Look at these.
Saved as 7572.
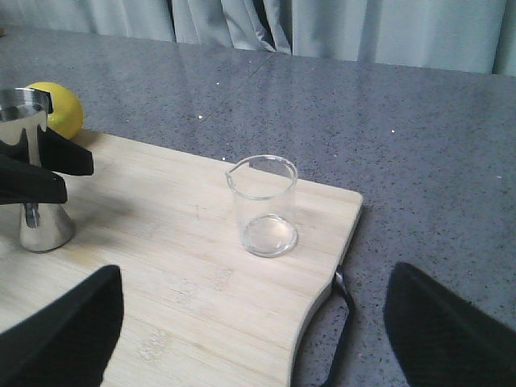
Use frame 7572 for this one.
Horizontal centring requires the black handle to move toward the left.
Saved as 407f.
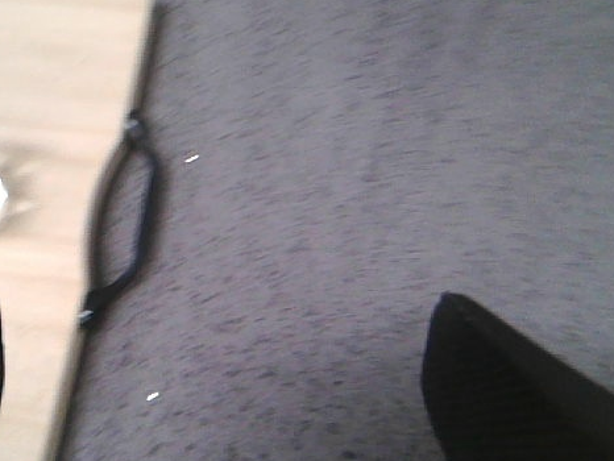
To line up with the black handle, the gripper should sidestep left.
